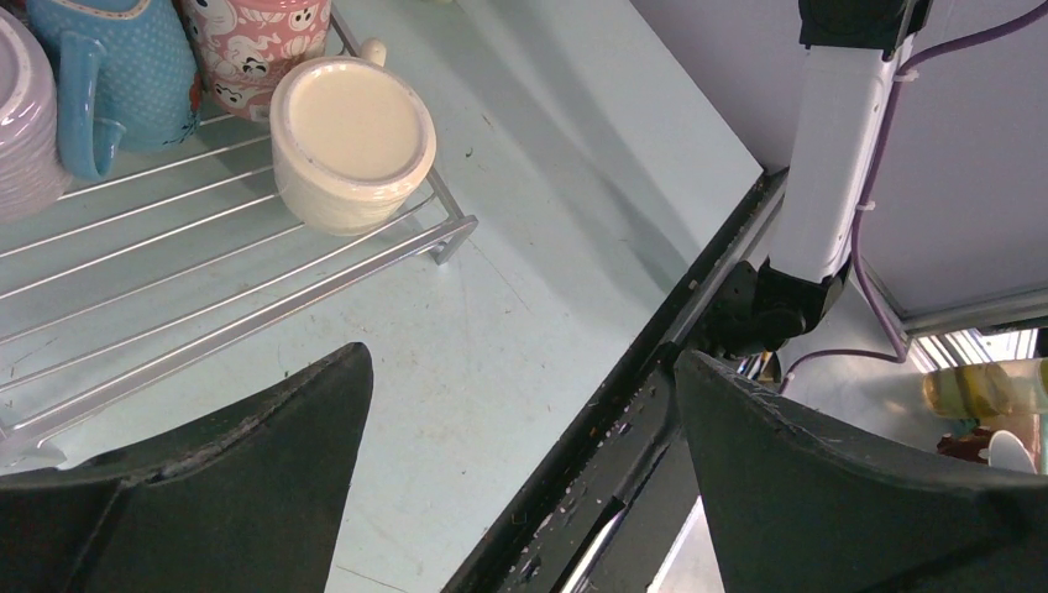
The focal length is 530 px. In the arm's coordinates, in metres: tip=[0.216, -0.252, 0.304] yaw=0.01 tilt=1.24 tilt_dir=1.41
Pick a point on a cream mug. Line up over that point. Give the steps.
Cream mug: pixel (351, 122)
Spot straight below the gripper: (351, 434)
Error right in the image ≈ -0.038 m
Error up in the image ≈ 0.180 m
Image right, in the arm's axes = (cos(yaw), sin(yaw)) = (cos(0.01), sin(0.01)) = (1.000, 0.010)
Image up, in the arm's axes = (-sin(yaw), cos(yaw)) = (-0.010, 1.000)
Move = error right * image right + error up * image up = -0.038 * (1.000, 0.010) + 0.180 * (-0.010, 1.000) = (-0.040, 0.180) m
Target = tip + move = (0.216, -0.252) + (-0.040, 0.180) = (0.176, -0.072) m
Length of the move = sqrt((-0.040)^2 + 0.180^2) = 0.184 m
Already lined up (within 0.02 m)? 0.184 >= 0.02, so no
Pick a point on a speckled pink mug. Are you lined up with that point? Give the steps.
Speckled pink mug: pixel (256, 36)
Spot straight below the gripper: (351, 434)
Error right in the image ≈ -0.098 m
Error up in the image ≈ 0.221 m
Image right, in the arm's axes = (cos(yaw), sin(yaw)) = (cos(0.01), sin(0.01)) = (1.000, 0.010)
Image up, in the arm's axes = (-sin(yaw), cos(yaw)) = (-0.010, 1.000)
Move = error right * image right + error up * image up = -0.098 * (1.000, 0.010) + 0.221 * (-0.010, 1.000) = (-0.100, 0.220) m
Target = tip + move = (0.216, -0.252) + (-0.100, 0.220) = (0.116, -0.032) m
Length of the move = sqrt((-0.100)^2 + 0.220^2) = 0.242 m
Lined up (within 0.02 m)? 0.242 >= 0.02, so no
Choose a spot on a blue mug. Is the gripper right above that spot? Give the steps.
Blue mug: pixel (114, 40)
Spot straight below the gripper: (351, 434)
Error right in the image ≈ -0.160 m
Error up in the image ≈ 0.186 m
Image right, in the arm's axes = (cos(yaw), sin(yaw)) = (cos(0.01), sin(0.01)) = (1.000, 0.010)
Image up, in the arm's axes = (-sin(yaw), cos(yaw)) = (-0.010, 1.000)
Move = error right * image right + error up * image up = -0.160 * (1.000, 0.010) + 0.186 * (-0.010, 1.000) = (-0.162, 0.184) m
Target = tip + move = (0.216, -0.252) + (-0.162, 0.184) = (0.054, -0.068) m
Length of the move = sqrt((-0.162)^2 + 0.184^2) = 0.245 m
Lined up (within 0.02 m)? 0.245 >= 0.02, so no
